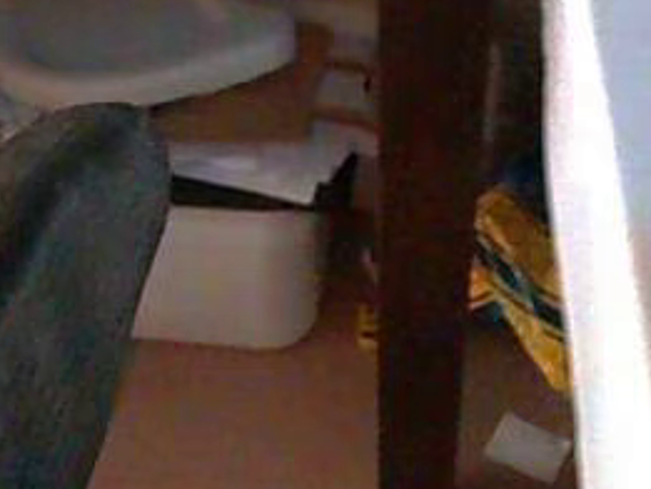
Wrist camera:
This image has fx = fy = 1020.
Could you work out the distance between the point at (x=477, y=108) and the point at (x=397, y=148) (meters)? No need to be exact. Straight line: 0.05 meters.
Estimate how far from the lens the point at (x=477, y=108) is. Give it in meters. No need to be exact. About 0.54 meters from the camera.
Q: distance between the point at (x=270, y=300) and the point at (x=425, y=465) (meters)? No need to be exact. Best guess: 0.26 meters.
Give me the range from the camera to the point at (x=425, y=465). Give it in meters. No need to be exact. About 0.80 meters from the camera.
What depth would a depth sensor at the camera report for the point at (x=482, y=101) (meters)? No need to be exact. About 0.54 meters from the camera.
Could you estimate how far the point at (x=270, y=300) is from the camera (meters)? No need to be exact. Somewhere near 1.00 meters.
Camera distance of the point at (x=432, y=68) (meters)? No need to be exact. I'd estimate 0.52 meters.
